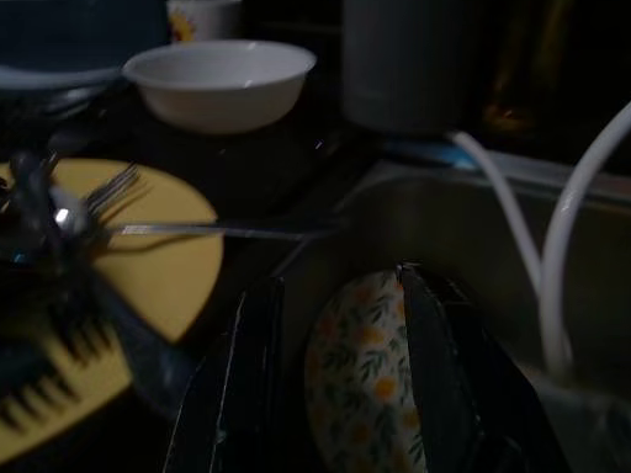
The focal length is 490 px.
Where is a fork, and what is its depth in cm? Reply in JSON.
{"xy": [12, 368], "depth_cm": 16.4}
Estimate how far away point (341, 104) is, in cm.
44.7
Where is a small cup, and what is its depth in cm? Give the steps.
Location: (201, 15)
Endpoints: (168, 17), (240, 17)
Size in the image = 240 − 168 = 72 px
Real size ≈ 7.6 cm
Distance from the camera = focal length × real size ÷ size in the image = 490 × 7.6 ÷ 72 = 51.7 cm
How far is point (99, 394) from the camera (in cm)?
15.1
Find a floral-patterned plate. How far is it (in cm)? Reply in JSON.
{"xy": [362, 418], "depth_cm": 35.0}
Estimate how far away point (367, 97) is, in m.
0.403
